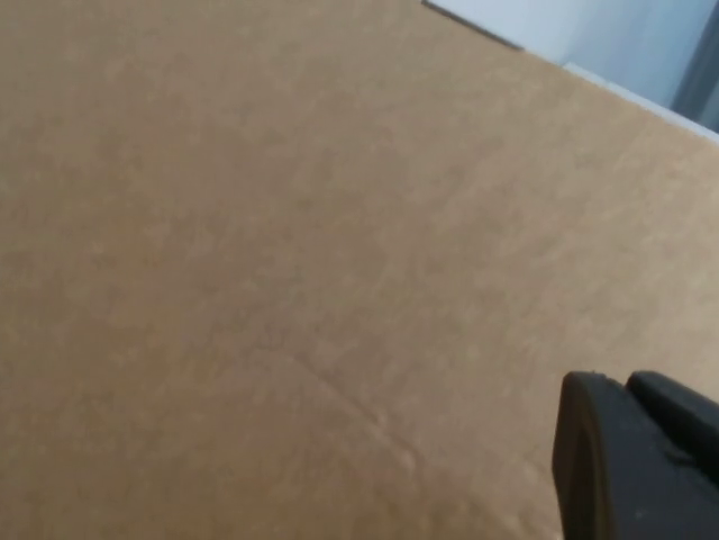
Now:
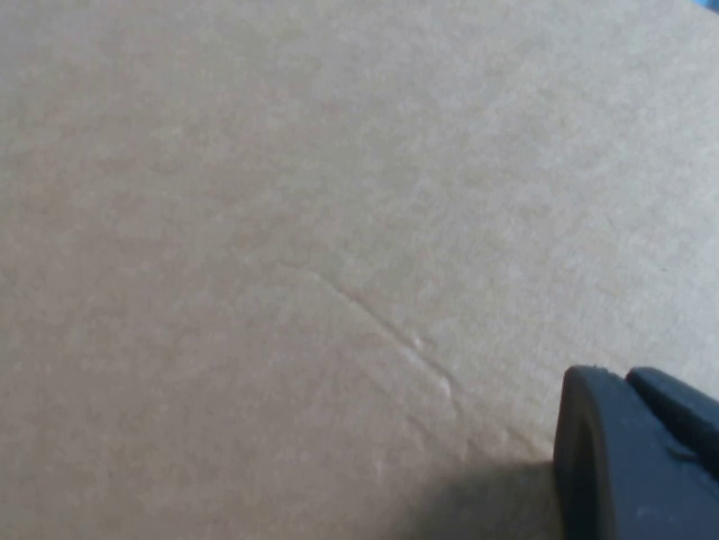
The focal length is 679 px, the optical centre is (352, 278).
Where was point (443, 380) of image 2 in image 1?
[406, 455]
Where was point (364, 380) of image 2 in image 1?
[333, 456]
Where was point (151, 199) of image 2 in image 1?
[140, 291]
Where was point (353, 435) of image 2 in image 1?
[322, 509]
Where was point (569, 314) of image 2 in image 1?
[522, 391]
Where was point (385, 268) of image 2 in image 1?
[354, 350]
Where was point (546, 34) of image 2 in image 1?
[501, 135]
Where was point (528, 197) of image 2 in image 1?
[485, 283]
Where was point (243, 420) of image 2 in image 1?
[219, 496]
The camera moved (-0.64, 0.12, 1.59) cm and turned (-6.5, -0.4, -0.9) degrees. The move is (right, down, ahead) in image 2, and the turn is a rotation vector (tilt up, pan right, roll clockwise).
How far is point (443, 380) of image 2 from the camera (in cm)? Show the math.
Match in image 1: (406, 455)
Lens distortion: small
Corrected for the turn = (406, 455) rotated by (6.5, 0.4, 0.9) degrees = (407, 376)
Parallax in x = 407 - 443 = -36 px
Pixels from centre = 407 - 352 = 55 px
Depth = (focal length * move right - pixels from centre * move ahead) / parallax = (679 * (-0.64) - 55 * 1.59) / (-36) = (-434.56 - 87.45) / (-36) = -522.01 / (-36) = 14.5 cm
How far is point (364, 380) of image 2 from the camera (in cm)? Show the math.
Match in image 1: (333, 456)
Lens distortion: small
Corrected for the turn = (333, 456) rotated by (6.5, 0.4, 0.9) degrees = (336, 375)
Parallax in x = 336 - 364 = -28 px
Pixels from centre = 336 - 352 = -16 px
Depth = (focal length * move right - pixels from centre * move ahead) / parallax = (679 * (-0.64) - (-16) * 1.59) / (-28) = (-434.56 - (-25.44)) / (-28) = -409.12 / (-28) = 14.6 cm
